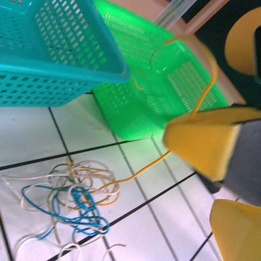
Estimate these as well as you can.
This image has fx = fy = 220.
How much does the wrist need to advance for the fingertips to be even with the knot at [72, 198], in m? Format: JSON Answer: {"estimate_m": 0.119}
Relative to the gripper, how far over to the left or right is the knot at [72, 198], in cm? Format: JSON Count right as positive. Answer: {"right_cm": -3.5}
